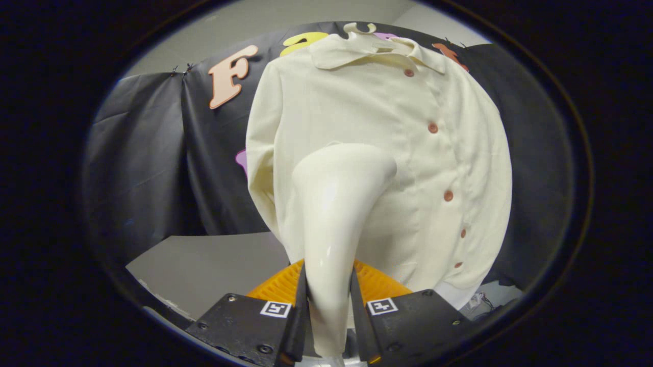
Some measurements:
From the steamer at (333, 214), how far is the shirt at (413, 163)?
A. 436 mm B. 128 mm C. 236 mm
B.
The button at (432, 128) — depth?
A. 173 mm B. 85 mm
A.
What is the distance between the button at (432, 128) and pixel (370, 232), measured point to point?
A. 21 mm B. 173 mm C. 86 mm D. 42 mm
B.
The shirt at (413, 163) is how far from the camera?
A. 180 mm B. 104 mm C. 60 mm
A.
